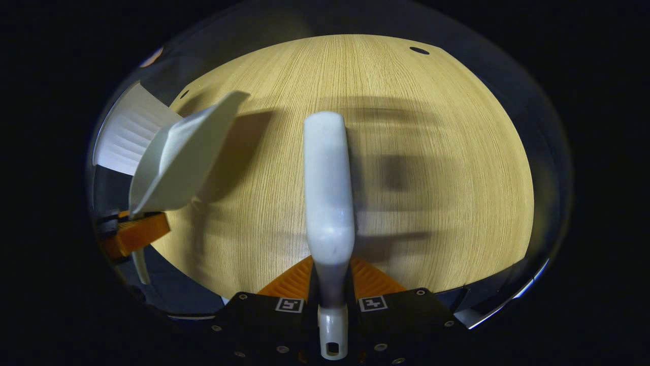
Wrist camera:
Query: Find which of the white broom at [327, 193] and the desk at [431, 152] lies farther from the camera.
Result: The desk is farther.
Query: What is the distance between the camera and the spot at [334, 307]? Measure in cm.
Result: Close to 10.0 centimeters.
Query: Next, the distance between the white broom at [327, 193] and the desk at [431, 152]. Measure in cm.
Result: About 12.1 centimeters apart.
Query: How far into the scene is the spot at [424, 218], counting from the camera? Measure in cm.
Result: Its depth is about 13.1 centimeters.
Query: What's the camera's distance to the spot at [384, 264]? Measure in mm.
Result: 130 millimeters from the camera.
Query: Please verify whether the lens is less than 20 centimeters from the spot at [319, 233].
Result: yes
